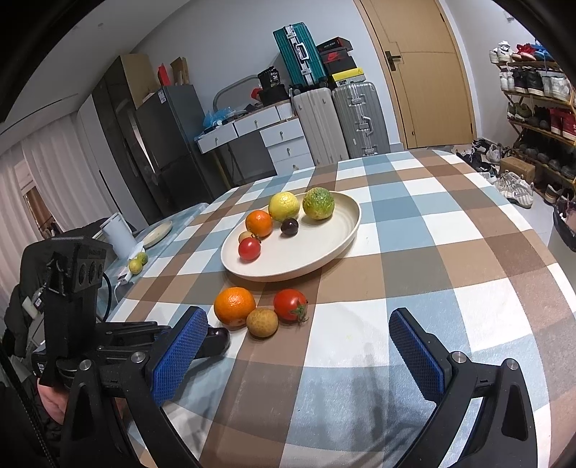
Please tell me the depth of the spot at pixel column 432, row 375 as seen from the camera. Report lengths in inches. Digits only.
2.4
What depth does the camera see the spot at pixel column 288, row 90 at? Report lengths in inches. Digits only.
59.6
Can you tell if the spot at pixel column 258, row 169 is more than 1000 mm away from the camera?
Yes
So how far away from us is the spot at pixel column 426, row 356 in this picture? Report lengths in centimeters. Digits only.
6.8
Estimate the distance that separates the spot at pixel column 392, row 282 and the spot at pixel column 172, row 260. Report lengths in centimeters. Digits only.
40.8
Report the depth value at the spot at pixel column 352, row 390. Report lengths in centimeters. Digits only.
12.8
